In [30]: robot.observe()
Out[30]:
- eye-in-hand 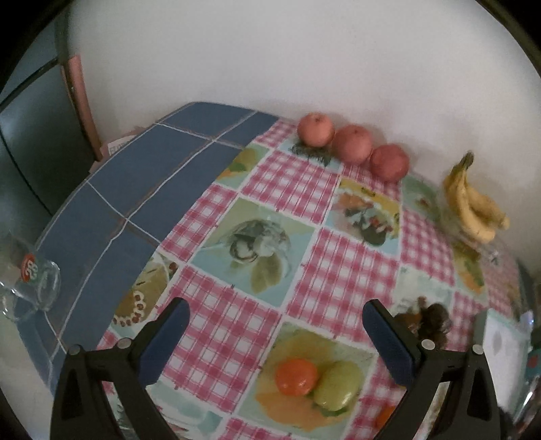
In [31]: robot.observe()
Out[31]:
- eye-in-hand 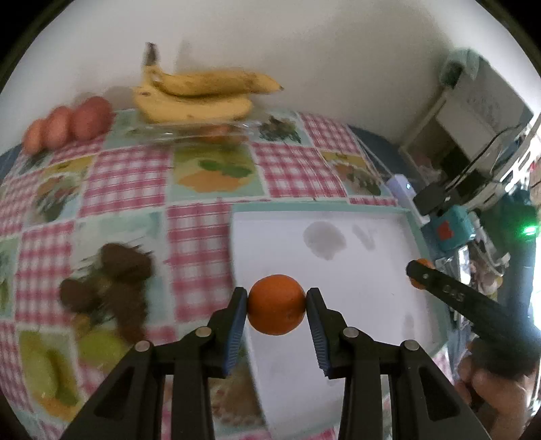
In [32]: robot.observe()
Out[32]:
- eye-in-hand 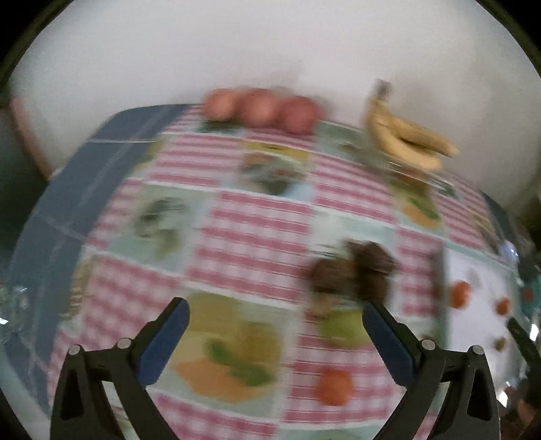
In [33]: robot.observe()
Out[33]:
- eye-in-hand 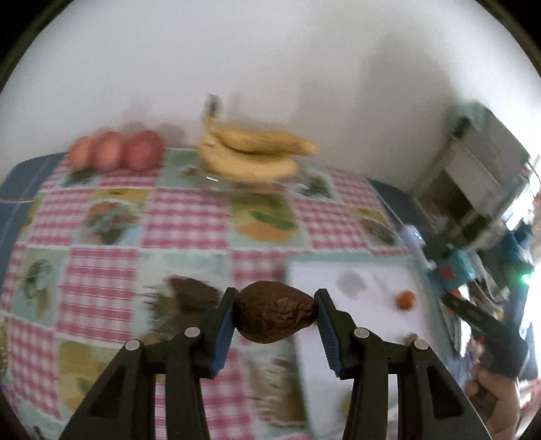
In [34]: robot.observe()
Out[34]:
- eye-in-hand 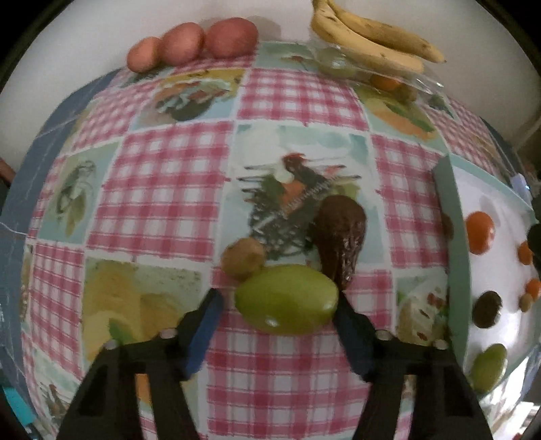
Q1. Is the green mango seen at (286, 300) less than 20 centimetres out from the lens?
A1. yes

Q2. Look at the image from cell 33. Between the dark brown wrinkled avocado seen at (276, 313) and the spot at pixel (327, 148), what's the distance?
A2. Estimated: 45.6 centimetres.

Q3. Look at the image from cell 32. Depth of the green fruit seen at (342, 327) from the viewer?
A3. 16.1 centimetres, roughly.

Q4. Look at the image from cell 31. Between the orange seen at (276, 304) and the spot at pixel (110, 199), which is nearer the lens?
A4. Closer: the orange seen at (276, 304)

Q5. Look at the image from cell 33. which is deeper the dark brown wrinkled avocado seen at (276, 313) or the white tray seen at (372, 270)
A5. The farther one is the white tray.

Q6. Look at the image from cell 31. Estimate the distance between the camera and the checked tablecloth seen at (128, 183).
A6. Looks like 20.1 centimetres.

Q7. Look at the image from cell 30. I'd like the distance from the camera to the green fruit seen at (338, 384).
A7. That's 14.4 centimetres.

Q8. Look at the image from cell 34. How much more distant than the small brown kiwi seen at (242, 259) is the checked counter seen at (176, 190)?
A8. Around 3.2 centimetres deeper.

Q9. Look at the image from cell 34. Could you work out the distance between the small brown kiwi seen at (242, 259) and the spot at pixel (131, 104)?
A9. That's roughly 25.2 centimetres.

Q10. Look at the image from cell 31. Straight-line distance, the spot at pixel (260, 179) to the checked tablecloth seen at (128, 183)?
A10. I get 16.9 centimetres.

